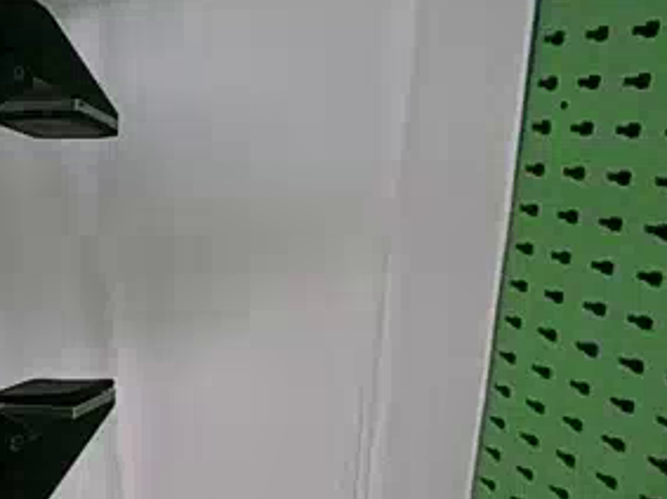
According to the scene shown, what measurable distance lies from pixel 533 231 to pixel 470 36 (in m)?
0.246

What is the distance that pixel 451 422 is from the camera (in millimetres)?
677

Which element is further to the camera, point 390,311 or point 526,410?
point 526,410

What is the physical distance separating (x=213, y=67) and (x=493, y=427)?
590 millimetres

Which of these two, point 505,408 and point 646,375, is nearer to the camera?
point 646,375

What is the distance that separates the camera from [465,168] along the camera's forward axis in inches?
22.81

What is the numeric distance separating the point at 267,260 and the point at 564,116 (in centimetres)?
38.9

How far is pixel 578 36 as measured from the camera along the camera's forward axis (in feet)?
1.846

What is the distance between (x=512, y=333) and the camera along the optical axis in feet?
2.172

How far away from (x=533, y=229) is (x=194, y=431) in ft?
1.488

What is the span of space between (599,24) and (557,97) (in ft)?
0.274

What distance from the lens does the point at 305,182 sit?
44.4 cm

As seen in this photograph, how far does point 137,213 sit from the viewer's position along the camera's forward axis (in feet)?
1.199

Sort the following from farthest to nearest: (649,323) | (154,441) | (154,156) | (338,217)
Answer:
(649,323), (338,217), (154,441), (154,156)

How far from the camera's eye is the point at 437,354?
0.625m

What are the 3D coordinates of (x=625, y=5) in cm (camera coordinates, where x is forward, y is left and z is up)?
(52.2, -30.1, 25.2)

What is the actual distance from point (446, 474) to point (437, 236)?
13.80 inches

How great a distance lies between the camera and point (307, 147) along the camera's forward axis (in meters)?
0.437

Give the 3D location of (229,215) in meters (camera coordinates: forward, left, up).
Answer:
(0.407, 0.082, 0.027)

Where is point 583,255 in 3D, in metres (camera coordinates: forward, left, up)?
(0.582, -0.288, -0.007)

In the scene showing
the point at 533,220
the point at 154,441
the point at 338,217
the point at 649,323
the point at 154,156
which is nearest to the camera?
the point at 154,156

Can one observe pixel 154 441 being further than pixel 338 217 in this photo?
No

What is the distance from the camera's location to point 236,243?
1.367ft
